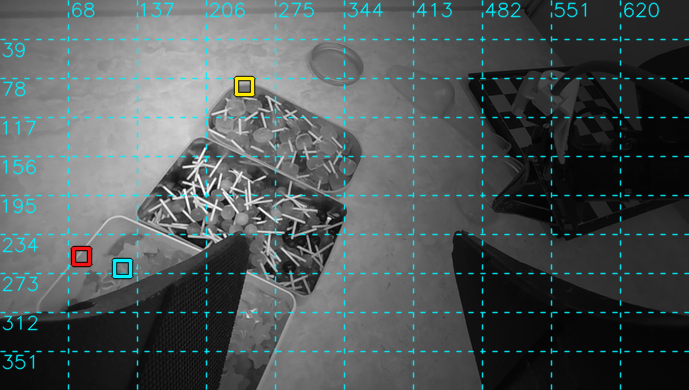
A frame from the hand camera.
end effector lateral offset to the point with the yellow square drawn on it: Left: 13 cm.
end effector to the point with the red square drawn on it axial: 8 cm.
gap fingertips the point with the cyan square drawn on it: 29 cm.
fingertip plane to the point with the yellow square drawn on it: 31 cm.
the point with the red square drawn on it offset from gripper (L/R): Left: 24 cm.
